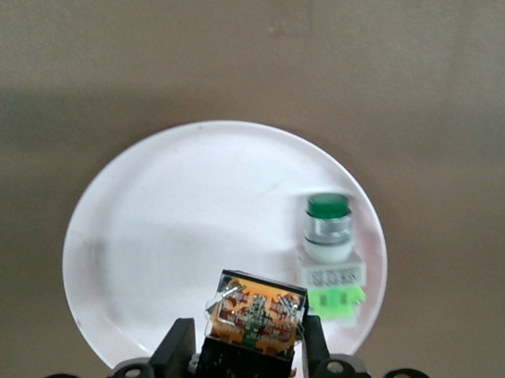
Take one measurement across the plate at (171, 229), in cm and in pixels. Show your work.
Real size ~ 17.9 cm
Edge pixels: (62, 249), (382, 232)
Size in the image = sqrt((382 - 62)**2 + (249 - 232)**2) = 320 px
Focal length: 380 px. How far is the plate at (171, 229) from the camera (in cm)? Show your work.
Distance = focal length * real size / size in the image = 380 * 17.9 / 320 = 21.3 cm
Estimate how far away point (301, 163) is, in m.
0.216
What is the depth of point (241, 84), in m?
0.207
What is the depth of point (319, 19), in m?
0.201
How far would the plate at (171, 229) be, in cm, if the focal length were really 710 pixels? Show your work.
Distance = focal length * real size / size in the image = 710 * 17.9 / 320 = 39.7 cm
